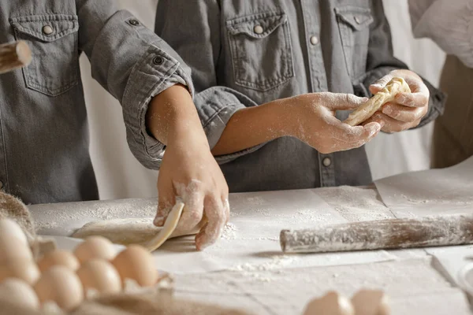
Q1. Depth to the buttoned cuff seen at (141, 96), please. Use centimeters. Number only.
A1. 122.7

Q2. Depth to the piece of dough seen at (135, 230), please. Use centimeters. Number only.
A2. 114.9

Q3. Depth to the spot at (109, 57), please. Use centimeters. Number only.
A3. 128.8

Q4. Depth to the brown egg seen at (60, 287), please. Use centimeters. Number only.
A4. 85.4

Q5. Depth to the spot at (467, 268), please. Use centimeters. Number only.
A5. 103.5

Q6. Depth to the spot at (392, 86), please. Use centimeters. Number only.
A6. 125.3

